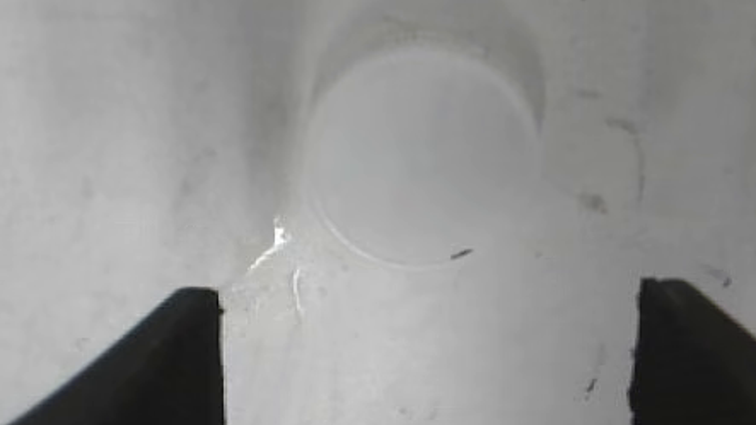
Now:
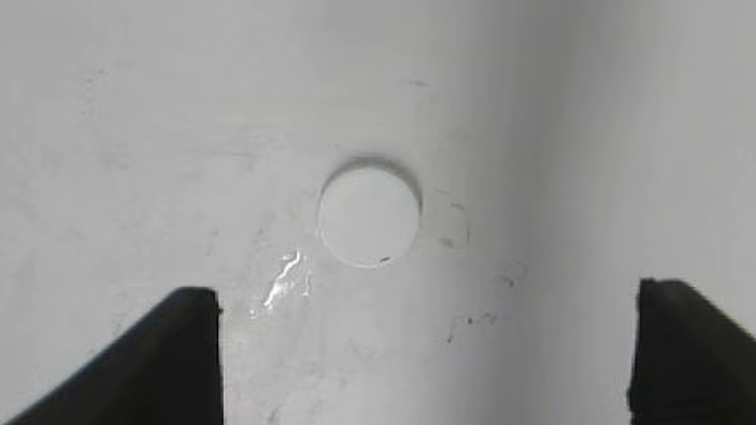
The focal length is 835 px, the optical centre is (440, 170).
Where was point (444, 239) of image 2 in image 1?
[590, 196]
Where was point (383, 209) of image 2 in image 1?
[449, 134]
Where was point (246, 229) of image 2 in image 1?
[142, 186]
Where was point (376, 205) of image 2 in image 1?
[433, 127]
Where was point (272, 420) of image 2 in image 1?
out of view
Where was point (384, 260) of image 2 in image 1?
[456, 245]
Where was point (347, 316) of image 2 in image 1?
[379, 353]
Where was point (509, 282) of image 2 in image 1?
[732, 280]
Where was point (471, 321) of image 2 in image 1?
hidden
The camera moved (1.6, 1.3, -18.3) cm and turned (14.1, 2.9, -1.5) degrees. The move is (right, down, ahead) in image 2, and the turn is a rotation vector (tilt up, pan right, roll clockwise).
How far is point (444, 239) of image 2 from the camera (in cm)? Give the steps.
In image 1: (590, 196)
Lens distortion: small
Corrected for the turn = (590, 196) rotated by (-14.1, -2.9, 1.5) degrees = (548, 410)
Disparity in y = 410 - 239 = 171 px
Pixels from centre = 410 - 170 = 240 px
Depth = (focal length × move down - pixels from centre × move ahead) / disparity = (835 × 1.3 - 240 × (-18.3)) / 171 = (1085.5 - (-4392)) / 171 = 5477.5 / 171 = 32.0 cm
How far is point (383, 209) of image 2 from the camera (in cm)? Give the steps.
In image 1: (449, 134)
Lens distortion: small
Corrected for the turn = (449, 134) rotated by (-14.1, -2.9, 1.5) degrees = (404, 342)
Disparity in y = 342 - 209 = 133 px
Pixels from centre = 342 - 170 = 172 px
Depth = (focal length × move down - pixels from centre × move ahead) / disparity = (835 × 1.3 - 172 × (-18.3)) / 133 = (1085.5 - (-3147.6)) / 133 = 4233.1 / 133 = 31.8 cm
